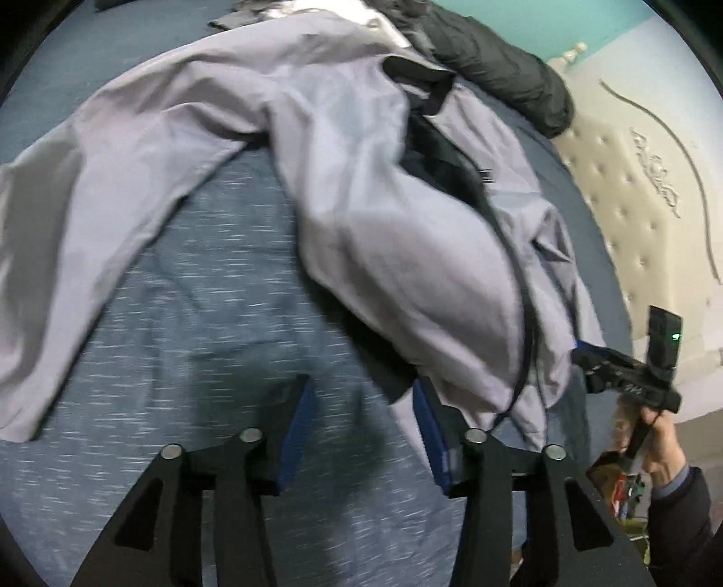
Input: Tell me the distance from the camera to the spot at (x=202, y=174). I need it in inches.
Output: 6.8 inches
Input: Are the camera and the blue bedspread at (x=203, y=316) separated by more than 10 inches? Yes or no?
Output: No
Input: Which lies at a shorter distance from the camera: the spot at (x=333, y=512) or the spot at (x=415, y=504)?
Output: The spot at (x=333, y=512)
